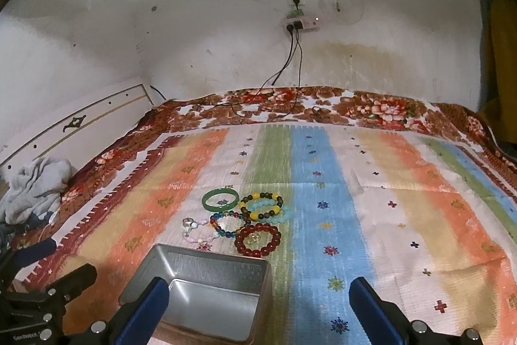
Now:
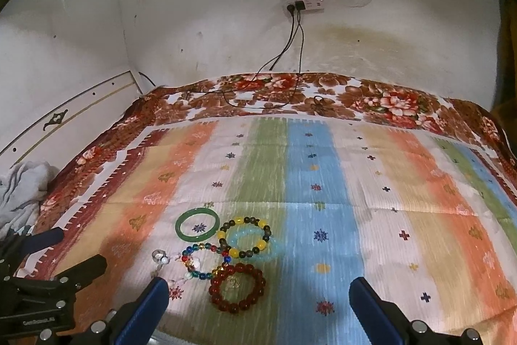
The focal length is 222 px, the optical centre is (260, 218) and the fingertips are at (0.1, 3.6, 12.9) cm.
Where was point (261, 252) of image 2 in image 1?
[275, 215]
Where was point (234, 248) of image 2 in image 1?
[254, 212]
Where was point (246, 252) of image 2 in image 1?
[263, 214]
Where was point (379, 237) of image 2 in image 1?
[371, 205]
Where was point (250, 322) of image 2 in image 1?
[271, 263]
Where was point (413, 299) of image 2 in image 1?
[403, 246]
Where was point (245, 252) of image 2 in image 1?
[263, 214]
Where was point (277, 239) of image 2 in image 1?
[287, 207]
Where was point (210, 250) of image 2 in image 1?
[233, 216]
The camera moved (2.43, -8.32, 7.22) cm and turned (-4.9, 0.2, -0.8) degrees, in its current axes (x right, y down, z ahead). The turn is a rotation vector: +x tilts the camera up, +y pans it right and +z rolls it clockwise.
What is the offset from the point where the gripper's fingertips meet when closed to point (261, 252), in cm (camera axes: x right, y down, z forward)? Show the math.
Same point in image 1: (275, 215)
Lens distortion: small
With the camera's turn undone = (275, 215) rotated by (4.9, -0.2, 0.8) degrees = (274, 196)
Shift in y = 196 - 252 = -56 px
Pixels from centre = 196 - 218 = -22 px
Depth = (focal length * move down - pixels from centre * move ahead) / shift = (222 * (-8.32) - (-22) * 7.22) / (-56) = (-1847.04 - (-158.84)) / (-56) = -1688.2 / (-56) = 30.1 cm
Right of the camera = (x - centre x) * depth / focal length = (261 - 260) * 30.1 / 222 = 0.1 cm
Down from the camera = (y - centre y) * depth / focal length = (252 - 218) * 30.1 / 222 = 4.6 cm
From the fingertips = (right, down, depth) - fingertips = (0.1, 4.6, 30.1) - (0.1, 3.6, 12.9) = (0.0, 1.0, 17.2) cm
If I closed now, would that point be between the fingertips? no
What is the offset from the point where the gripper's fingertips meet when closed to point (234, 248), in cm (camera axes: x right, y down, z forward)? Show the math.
Same point in image 1: (254, 212)
Lens distortion: small
With the camera's turn undone = (254, 212) rotated by (4.9, -0.2, 0.8) degrees = (253, 193)
Shift in y = 193 - 248 = -55 px
Pixels from centre = 193 - 218 = -25 px
Depth = (focal length * move down - pixels from centre * move ahead) / shift = (222 * (-8.32) - (-25) * 7.22) / (-55) = (-1847.04 - (-180.5)) / (-55) = -1666.54 / (-55) = 30.3 cm
Right of the camera = (x - centre x) * depth / focal length = (234 - 260) * 30.3 / 222 = -3.5 cm
Down from the camera = (y - centre y) * depth / focal length = (248 - 218) * 30.3 / 222 = 4.1 cm
From the fingertips = (right, down, depth) - fingertips = (-3.5, 4.1, 30.3) - (0.1, 3.6, 12.9) = (-3.6, 0.5, 17.4) cm
If I closed now, would that point be between the fingertips? no
